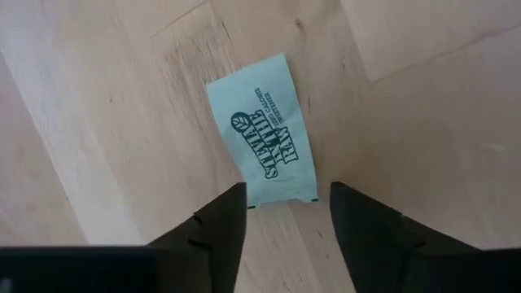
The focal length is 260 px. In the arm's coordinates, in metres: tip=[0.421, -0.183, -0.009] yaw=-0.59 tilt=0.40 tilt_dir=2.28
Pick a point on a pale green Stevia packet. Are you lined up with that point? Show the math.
Pale green Stevia packet: at (265, 142)
Spot straight below the gripper: (287, 192)
Error right in the image ≈ -0.004 m
Error up in the image ≈ 0.024 m
Image right, in the arm's axes = (cos(yaw), sin(yaw)) = (cos(-0.59), sin(-0.59)) = (0.831, -0.556)
Image up, in the arm's axes = (-sin(yaw), cos(yaw)) = (0.556, 0.831)
Move = error right × image right + error up × image up = -0.004 × (0.831, -0.556) + 0.024 × (0.556, 0.831) = (0.010, 0.022) m
Goal = tip + move = (0.421, -0.183) + (0.010, 0.022) = (0.431, -0.161) m
Distance to move = √(0.010² + 0.022²) = 0.024 m
Lined up (within 0.02 m)? 0.024 ≥ 0.02, so no
